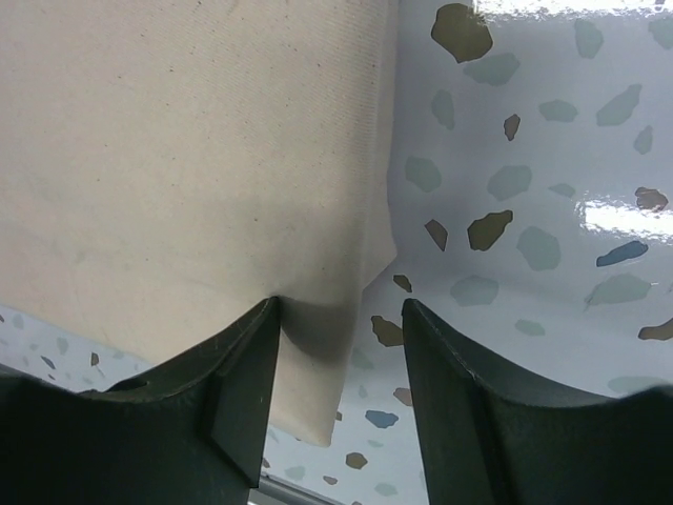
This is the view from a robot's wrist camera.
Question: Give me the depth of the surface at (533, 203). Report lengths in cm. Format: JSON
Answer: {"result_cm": 14.9}

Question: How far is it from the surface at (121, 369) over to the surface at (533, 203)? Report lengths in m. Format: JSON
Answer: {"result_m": 0.299}

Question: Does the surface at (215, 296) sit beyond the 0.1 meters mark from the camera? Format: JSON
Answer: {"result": true}

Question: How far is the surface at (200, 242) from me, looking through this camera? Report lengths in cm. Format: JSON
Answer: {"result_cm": 17.1}

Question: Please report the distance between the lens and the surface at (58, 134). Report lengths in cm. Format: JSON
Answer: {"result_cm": 18.5}

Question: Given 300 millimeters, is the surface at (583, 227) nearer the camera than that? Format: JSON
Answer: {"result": true}

